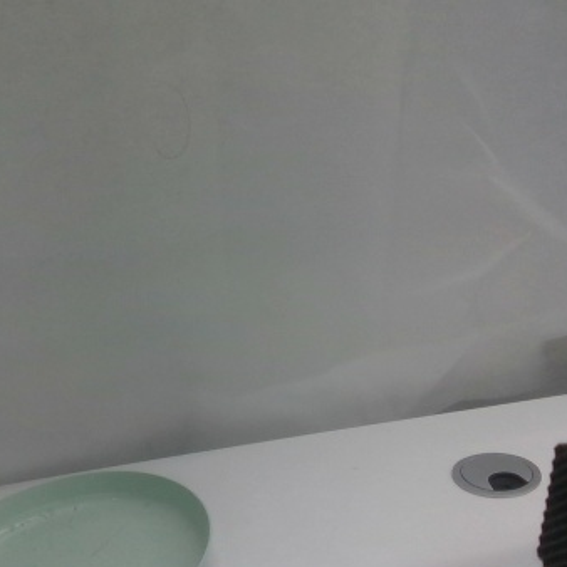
sideways offset of the round grommet located at (492, 475) from fingertips:
0.187 m right.
depth at the round grommet located at (492, 475):
0.512 m.
